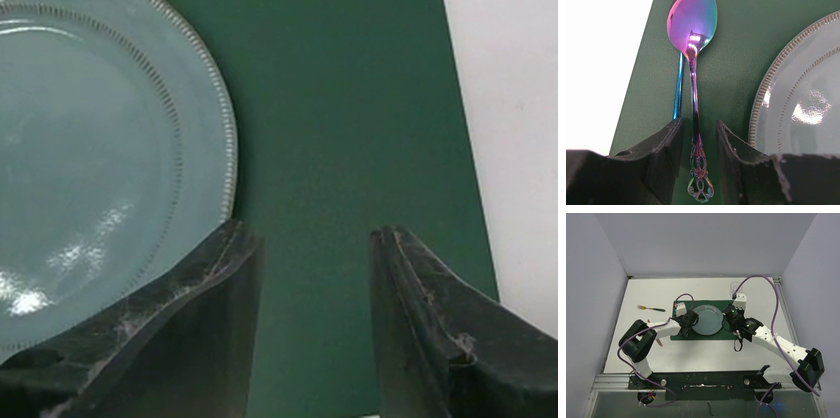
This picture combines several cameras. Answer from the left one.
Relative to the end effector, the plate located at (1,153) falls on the left.
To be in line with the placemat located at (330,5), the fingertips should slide 0.4cm to the right.
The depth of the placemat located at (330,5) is 35.6cm.
